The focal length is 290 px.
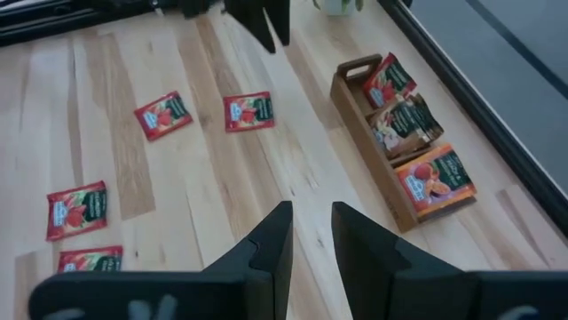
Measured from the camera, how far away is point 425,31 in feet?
1.71

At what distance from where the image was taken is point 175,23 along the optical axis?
0.55 m

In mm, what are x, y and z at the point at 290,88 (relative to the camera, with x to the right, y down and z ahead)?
(9, -122, 478)

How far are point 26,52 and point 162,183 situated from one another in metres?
0.39

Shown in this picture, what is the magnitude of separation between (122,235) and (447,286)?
1.344 ft

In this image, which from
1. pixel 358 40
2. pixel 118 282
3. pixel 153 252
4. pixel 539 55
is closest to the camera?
pixel 118 282

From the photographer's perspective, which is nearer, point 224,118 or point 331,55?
point 224,118

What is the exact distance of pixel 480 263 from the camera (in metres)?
0.36

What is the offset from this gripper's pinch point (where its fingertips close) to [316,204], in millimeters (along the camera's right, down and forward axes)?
(31, 38, 282)

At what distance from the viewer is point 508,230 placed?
37.4 cm

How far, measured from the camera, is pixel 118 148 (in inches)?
16.79

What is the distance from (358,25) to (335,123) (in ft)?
0.75

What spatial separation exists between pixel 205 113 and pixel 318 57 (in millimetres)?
220

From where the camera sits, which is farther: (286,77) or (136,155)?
(286,77)

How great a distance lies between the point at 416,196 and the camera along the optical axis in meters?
0.35

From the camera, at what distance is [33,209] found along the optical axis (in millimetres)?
384

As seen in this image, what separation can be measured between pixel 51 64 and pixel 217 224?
0.43 m

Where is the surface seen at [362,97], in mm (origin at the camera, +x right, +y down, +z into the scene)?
(123, -103, 460)

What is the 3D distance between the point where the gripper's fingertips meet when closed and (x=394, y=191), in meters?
0.28

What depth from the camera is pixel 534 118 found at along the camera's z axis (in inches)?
59.83

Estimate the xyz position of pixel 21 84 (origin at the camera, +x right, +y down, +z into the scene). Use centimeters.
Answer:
(-44.2, -12.9, 47.9)

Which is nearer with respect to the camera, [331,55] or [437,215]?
[437,215]

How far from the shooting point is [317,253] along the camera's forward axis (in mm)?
362

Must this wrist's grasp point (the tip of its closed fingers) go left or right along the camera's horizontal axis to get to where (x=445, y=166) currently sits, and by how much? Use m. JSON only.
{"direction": "right", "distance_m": 0.179}

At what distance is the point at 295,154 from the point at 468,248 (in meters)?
0.26

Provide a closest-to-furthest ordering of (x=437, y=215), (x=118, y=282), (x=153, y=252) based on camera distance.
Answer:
1. (x=118, y=282)
2. (x=437, y=215)
3. (x=153, y=252)

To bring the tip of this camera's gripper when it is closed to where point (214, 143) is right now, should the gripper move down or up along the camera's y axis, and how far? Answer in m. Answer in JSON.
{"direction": "up", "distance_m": 0.046}
